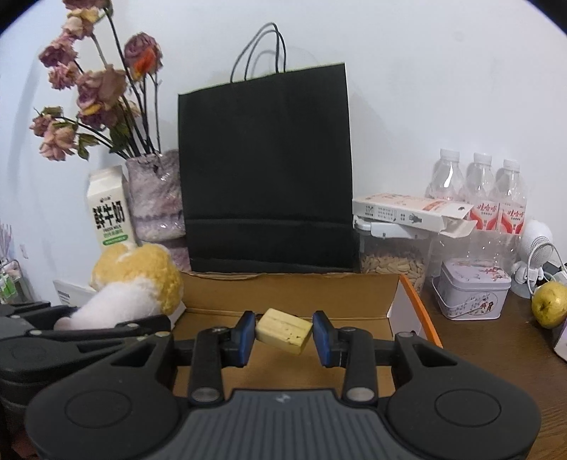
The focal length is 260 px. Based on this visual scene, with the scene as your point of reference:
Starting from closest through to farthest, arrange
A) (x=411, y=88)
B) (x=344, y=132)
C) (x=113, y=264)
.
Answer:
(x=113, y=264)
(x=344, y=132)
(x=411, y=88)

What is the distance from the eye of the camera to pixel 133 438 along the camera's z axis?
36 millimetres

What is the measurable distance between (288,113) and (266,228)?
0.519 ft

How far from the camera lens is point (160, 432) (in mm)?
40

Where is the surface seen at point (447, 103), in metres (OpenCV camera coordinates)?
(0.264, -0.245, 0.313)

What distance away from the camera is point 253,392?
0.057m

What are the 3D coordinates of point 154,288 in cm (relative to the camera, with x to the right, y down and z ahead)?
(-9.3, 2.4, 17.2)

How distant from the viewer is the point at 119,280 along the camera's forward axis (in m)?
0.166

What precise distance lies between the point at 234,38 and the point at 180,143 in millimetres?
236

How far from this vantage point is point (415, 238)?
1.007 ft

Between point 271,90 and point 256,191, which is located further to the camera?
point 256,191

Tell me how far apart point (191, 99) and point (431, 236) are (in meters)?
0.384

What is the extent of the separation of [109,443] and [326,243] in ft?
1.070

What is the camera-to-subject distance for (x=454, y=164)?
1.067 feet

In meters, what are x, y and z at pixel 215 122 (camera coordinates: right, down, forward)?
(-0.096, -0.184, 0.325)

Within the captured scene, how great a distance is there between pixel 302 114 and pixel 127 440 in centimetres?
32.9

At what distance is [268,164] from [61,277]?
1.075 metres

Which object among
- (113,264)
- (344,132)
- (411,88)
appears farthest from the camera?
(411,88)

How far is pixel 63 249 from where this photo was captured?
28.95 inches

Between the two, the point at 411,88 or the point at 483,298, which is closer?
the point at 483,298

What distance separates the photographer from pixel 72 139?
304mm

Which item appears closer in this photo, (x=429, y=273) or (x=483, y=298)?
(x=483, y=298)

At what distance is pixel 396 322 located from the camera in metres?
0.294
